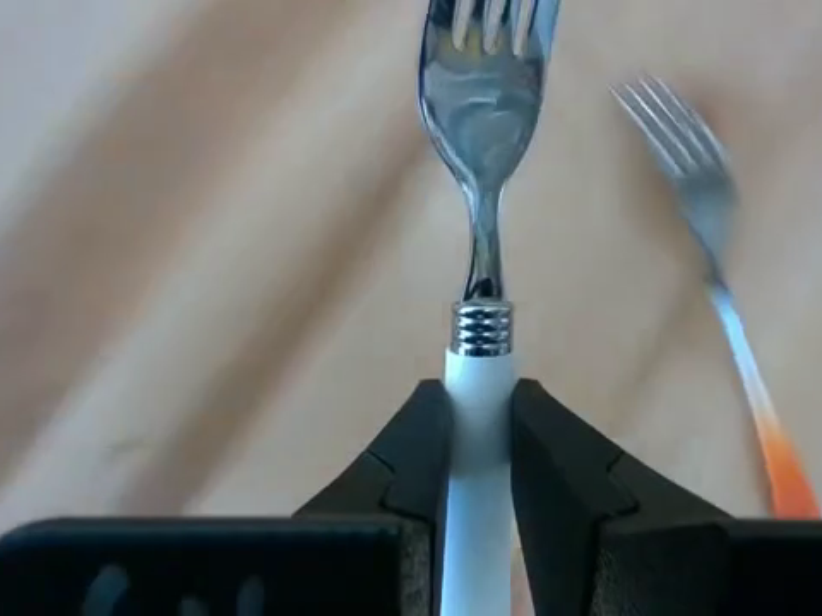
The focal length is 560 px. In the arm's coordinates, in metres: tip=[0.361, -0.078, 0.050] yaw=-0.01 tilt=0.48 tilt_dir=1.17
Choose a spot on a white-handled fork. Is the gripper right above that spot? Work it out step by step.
White-handled fork: at (478, 325)
Going straight down, the gripper lands at: (483, 409)
Error right in the image ~ -0.004 m
Error up in the image ~ 0.016 m
Image right, in the arm's axes = (cos(yaw), sin(yaw)) = (cos(-0.01), sin(-0.01)) = (1.000, -0.010)
Image up, in the arm's axes = (-sin(yaw), cos(yaw)) = (0.010, 1.000)
Move = error right * image right + error up * image up = -0.004 * (1.000, -0.010) + 0.016 * (0.010, 1.000) = (-0.004, 0.016) m
Goal = tip + move = (0.361, -0.078) + (-0.004, 0.016) = (0.357, -0.062) m
Distance to move = sqrt((-0.004)**2 + 0.016**2) = 0.016 m
Lined up (within 0.02 m)? 0.016 < 0.02, so yes
